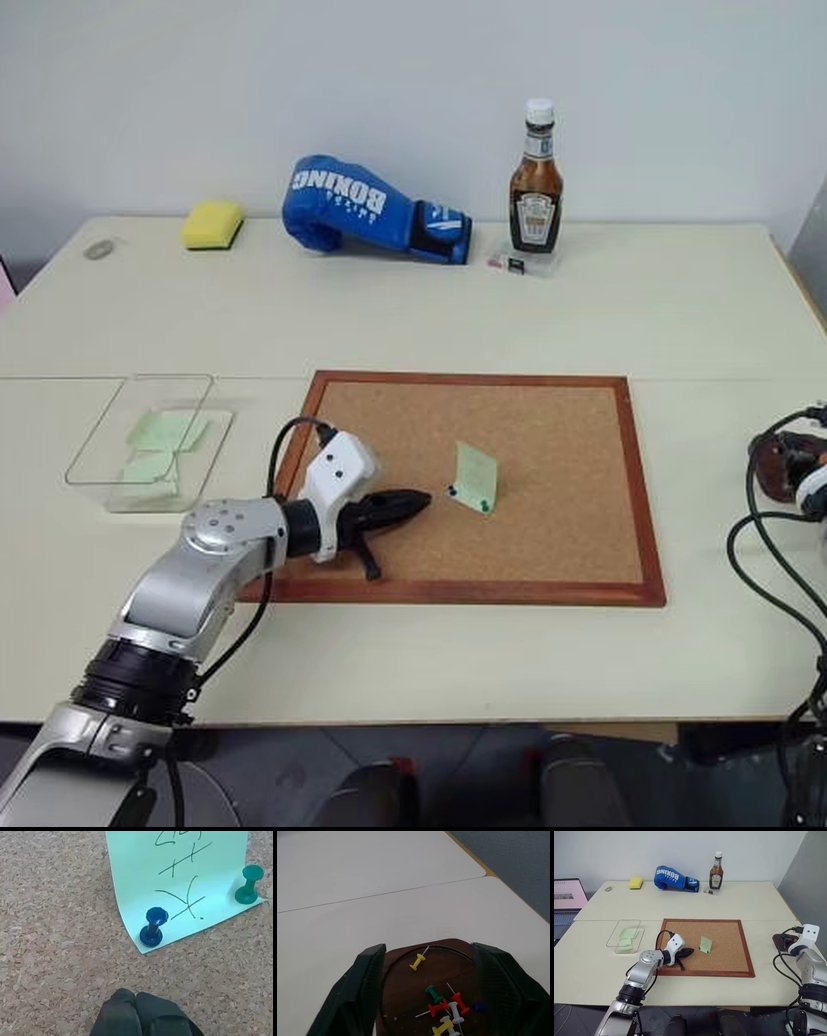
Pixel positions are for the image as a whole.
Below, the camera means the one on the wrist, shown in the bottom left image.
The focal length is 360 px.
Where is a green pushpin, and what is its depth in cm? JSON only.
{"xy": [249, 885], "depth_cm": 12.2}
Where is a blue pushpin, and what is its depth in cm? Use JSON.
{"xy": [154, 926], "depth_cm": 11.3}
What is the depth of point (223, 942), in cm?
12.0
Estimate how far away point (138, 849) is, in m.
0.12
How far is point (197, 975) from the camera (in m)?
0.11
